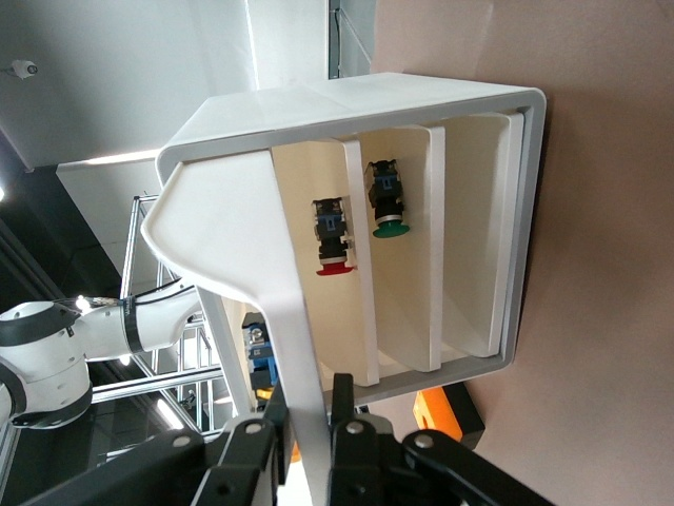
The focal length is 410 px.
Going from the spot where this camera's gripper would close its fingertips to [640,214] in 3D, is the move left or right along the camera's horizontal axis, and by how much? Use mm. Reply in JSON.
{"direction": "right", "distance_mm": 201}

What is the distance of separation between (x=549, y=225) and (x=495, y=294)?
88 millimetres

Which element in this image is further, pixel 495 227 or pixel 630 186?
pixel 495 227

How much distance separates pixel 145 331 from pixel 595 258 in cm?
54.8

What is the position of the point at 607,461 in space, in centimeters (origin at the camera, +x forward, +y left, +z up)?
(32.2, -21.2, -16.2)

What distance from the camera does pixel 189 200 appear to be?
0.657 feet

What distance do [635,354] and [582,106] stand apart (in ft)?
0.580

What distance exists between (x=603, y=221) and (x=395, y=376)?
0.804 ft

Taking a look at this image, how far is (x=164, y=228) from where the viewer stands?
170 millimetres

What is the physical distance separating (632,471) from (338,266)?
28.8 cm

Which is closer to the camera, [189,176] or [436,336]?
[189,176]

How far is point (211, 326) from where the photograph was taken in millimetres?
329

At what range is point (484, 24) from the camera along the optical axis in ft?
1.256

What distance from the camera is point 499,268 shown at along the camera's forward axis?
0.385 meters

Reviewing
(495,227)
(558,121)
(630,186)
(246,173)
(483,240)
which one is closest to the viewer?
(246,173)

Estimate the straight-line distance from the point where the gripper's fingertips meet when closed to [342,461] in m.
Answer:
0.067

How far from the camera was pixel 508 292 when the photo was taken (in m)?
0.394

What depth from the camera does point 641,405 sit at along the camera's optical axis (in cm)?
28.0

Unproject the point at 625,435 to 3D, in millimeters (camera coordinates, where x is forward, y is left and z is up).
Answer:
(299, -210, -132)

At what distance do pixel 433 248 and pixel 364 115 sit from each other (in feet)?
0.438

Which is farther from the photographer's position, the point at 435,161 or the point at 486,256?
the point at 486,256

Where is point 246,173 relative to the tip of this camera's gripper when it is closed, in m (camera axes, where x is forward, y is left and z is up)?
(0.067, 0.043, 0.110)

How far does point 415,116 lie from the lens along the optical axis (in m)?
0.293

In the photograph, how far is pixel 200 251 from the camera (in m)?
0.148

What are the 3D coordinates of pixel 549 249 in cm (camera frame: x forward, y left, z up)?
(34.9, -18.0, 0.7)

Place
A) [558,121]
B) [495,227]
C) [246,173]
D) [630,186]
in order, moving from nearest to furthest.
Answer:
[246,173] < [630,186] < [558,121] < [495,227]

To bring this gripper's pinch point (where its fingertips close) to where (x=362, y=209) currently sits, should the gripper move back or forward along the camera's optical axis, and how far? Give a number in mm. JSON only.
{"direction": "forward", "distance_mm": 159}
